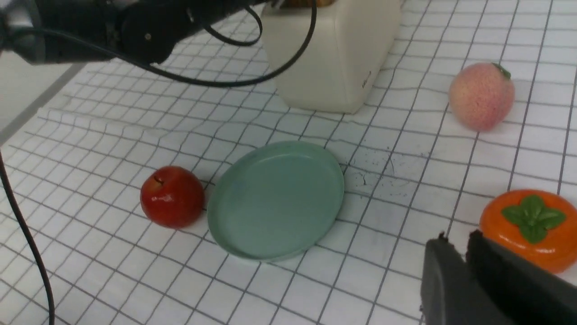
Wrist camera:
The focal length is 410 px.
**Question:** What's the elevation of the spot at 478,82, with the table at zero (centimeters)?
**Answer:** 7.1 cm

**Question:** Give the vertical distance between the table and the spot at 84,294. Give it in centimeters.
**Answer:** 0.0 cm

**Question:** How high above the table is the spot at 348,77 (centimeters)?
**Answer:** 8.2 cm

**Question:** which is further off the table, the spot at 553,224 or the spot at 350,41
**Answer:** the spot at 350,41

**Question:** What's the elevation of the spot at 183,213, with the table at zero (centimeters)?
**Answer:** 3.3 cm

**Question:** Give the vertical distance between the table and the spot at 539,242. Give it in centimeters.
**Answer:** 5.4 cm

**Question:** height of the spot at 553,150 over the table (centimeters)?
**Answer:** 0.0 cm

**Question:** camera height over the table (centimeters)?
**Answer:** 41.4 cm

